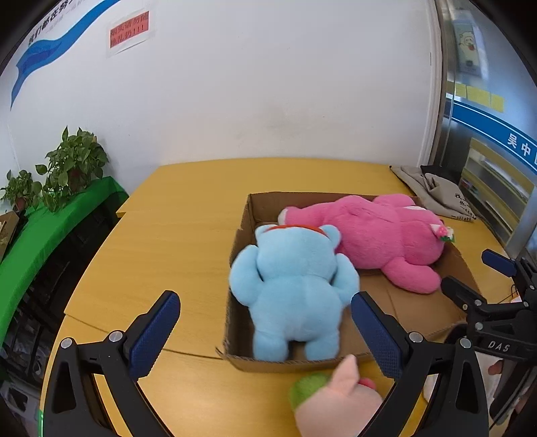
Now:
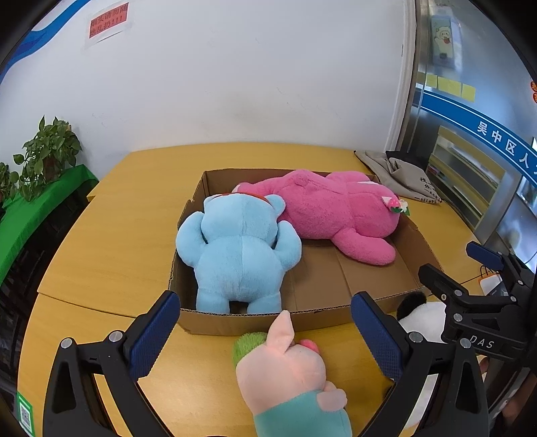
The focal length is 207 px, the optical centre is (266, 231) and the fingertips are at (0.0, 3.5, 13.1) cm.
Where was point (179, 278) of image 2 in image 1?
[232, 318]
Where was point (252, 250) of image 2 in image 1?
[315, 291]
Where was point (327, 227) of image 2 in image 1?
[380, 258]
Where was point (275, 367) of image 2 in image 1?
[340, 409]
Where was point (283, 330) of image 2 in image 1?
[348, 374]
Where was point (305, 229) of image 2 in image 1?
[359, 261]
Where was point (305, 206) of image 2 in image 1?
[361, 238]
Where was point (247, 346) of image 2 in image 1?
[310, 388]
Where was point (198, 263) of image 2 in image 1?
[255, 303]
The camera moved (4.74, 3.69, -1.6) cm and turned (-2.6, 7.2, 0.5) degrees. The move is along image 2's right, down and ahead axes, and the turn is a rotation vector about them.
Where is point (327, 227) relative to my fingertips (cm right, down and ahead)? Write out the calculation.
Same point in image 1: (380, 258)
Lens distortion: too large to triangulate
Estimated depth ≈ 36.2 cm
Right of the camera ≈ 11.0 cm
Down from the camera ≈ -0.7 cm
Offset = (right, down, depth) - fingertips = (11.0, -0.7, 36.2) - (0.0, 3.5, 13.1) = (11.0, -4.2, 23.1) cm
Between the fingers? no
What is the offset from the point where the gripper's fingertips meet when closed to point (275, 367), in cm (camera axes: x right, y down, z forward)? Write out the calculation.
Same point in image 1: (340, 409)
Lens distortion: too large to triangulate
Estimated depth ≈ 17.0 cm
Right of the camera ≈ 0.9 cm
Down from the camera ≈ 13.2 cm
Offset = (right, down, depth) - fingertips = (0.9, 13.2, 17.0) - (0.0, 3.5, 13.1) = (0.9, 9.7, 3.9) cm
Between the fingers? no
